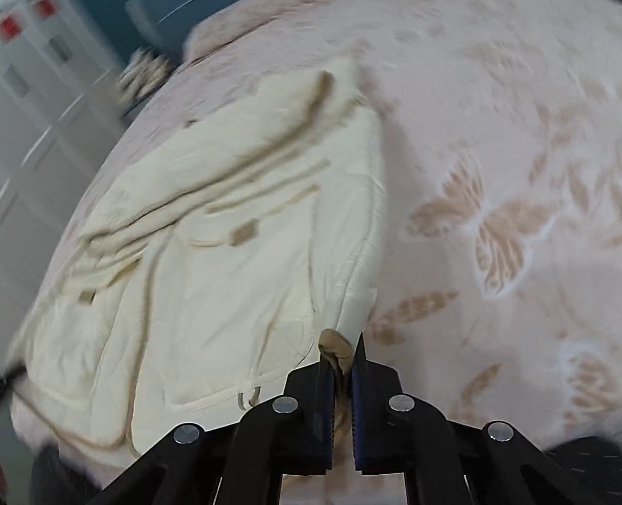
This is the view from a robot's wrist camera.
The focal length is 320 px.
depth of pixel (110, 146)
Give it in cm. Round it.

161 cm, roughly.

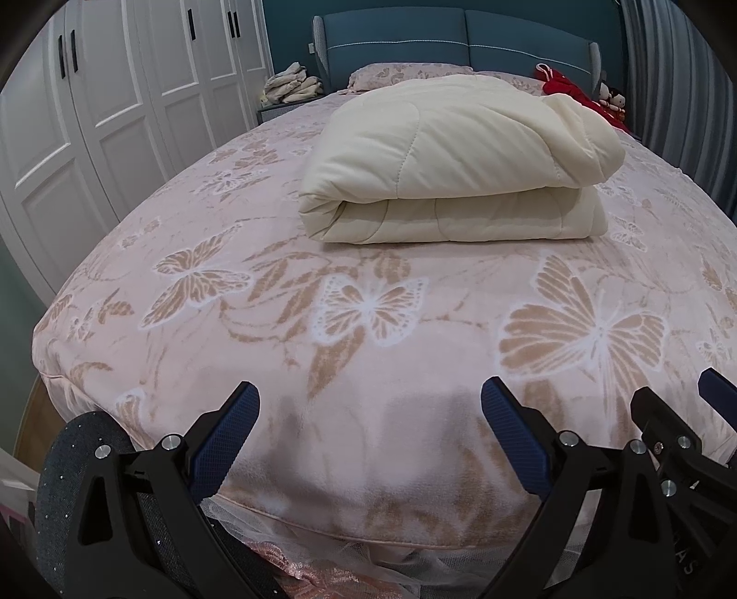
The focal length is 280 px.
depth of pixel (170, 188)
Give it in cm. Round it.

41 cm, roughly.

